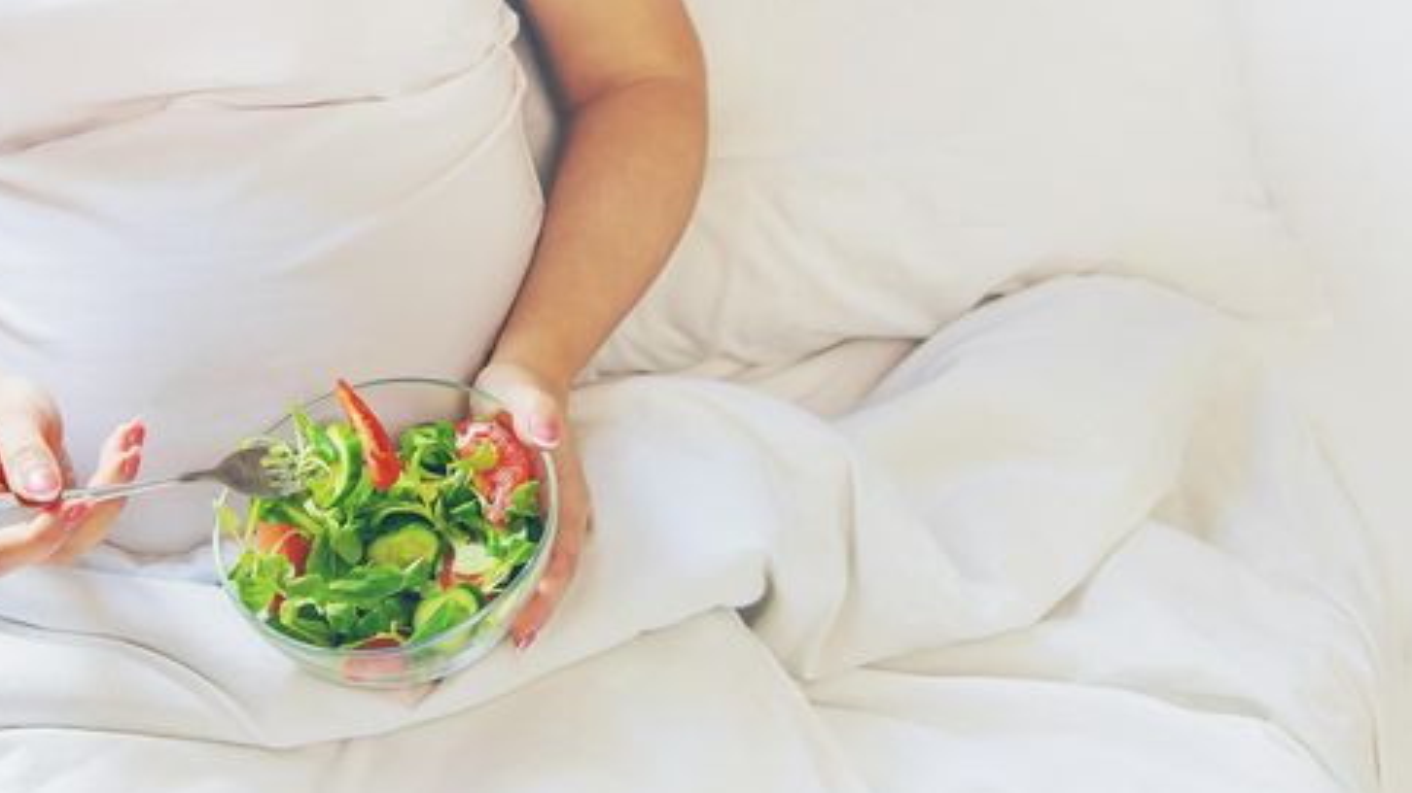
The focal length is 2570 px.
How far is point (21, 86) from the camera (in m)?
1.346
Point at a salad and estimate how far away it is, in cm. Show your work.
Position in the image: (389, 529)
Opposite edges: (231, 584), (535, 476)
Span in the image = √((535 - 231)² + (584 - 476)²) = 323 px
True span ≈ 15.3 cm
Distance = focal length × true span / span in the image = 2570 × 15.3 / 323 = 121.7 cm
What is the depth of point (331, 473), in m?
1.215
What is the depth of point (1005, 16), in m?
1.599
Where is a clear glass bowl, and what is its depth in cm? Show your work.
Position in the image: (430, 648)
Opposite edges: (374, 686), (427, 380)
Span in the image = √((427 - 374)² + (686 - 380)²) = 311 px
True span ≈ 15.1 cm
Distance = focal length × true span / span in the image = 2570 × 15.1 / 311 = 124.8 cm
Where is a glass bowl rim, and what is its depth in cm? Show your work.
Position in the image: (412, 642)
Opposite edges: (223, 590), (555, 488)
Span in the image = √((555 - 223)² + (590 - 488)²) = 347 px
True span ≈ 16.8 cm
Distance = focal length × true span / span in the image = 2570 × 16.8 / 347 = 124.4 cm
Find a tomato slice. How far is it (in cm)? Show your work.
Position in the image: (503, 465)
Opposite edges: (485, 421), (503, 526)
Span in the image = √((503 - 485)² + (526 - 421)²) = 107 px
True span ≈ 5.3 cm
Distance = focal length × true span / span in the image = 2570 × 5.3 / 107 = 127.3 cm
